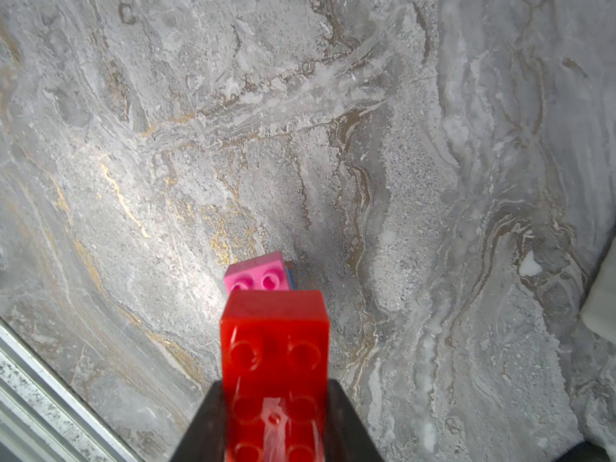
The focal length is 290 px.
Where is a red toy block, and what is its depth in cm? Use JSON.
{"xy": [274, 326], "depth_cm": 8.0}
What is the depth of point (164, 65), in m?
0.21
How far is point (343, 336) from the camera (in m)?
0.27
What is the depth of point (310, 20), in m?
0.21
